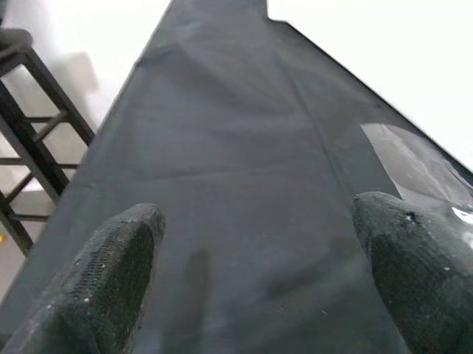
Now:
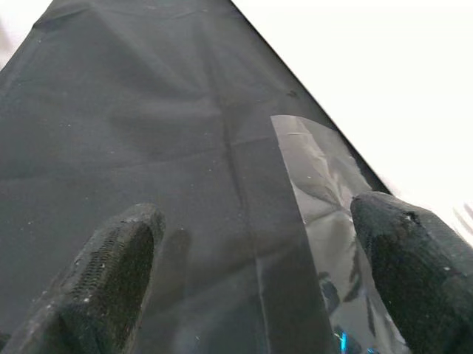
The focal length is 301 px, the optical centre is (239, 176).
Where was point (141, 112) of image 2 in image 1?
[236, 126]
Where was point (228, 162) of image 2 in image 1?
[327, 166]
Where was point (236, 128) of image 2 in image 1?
[329, 137]
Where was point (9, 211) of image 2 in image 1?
hidden
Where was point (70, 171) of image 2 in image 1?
[181, 175]
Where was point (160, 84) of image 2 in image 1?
[250, 103]
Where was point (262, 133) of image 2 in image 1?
[356, 141]
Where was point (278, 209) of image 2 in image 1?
hidden
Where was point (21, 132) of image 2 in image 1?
[135, 145]
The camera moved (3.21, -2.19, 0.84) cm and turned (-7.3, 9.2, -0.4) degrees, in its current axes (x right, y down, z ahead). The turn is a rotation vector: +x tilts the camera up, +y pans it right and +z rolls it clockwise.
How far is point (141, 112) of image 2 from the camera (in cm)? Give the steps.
In image 1: (236, 126)
Lens distortion: small
Corrected for the turn = (236, 126) rotated by (7.3, -9.2, 0.4) degrees = (187, 84)
Disparity in x = 187 - 141 = 46 px
Pixels from centre = 187 - 239 = -52 px
Depth = (focal length * move right - pixels from centre * move ahead) / disparity = (301 * 3.21 - (-52) * 0.84) / 46 = (966.21 - (-43.68)) / 46 = 1009.89 / 46 = 22.0 cm
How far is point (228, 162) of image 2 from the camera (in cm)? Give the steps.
In image 1: (327, 166)
Lens distortion: small
Corrected for the turn = (327, 166) rotated by (7.3, -9.2, 0.4) degrees = (277, 129)
Disparity in x = 277 - 228 = 49 px
Pixels from centre = 277 - 239 = 38 px
Depth = (focal length * move right - pixels from centre * move ahead) / disparity = (301 * 3.21 - 38 * 0.84) / 49 = (966.21 - 31.92) / 49 = 934.29 / 49 = 19.1 cm
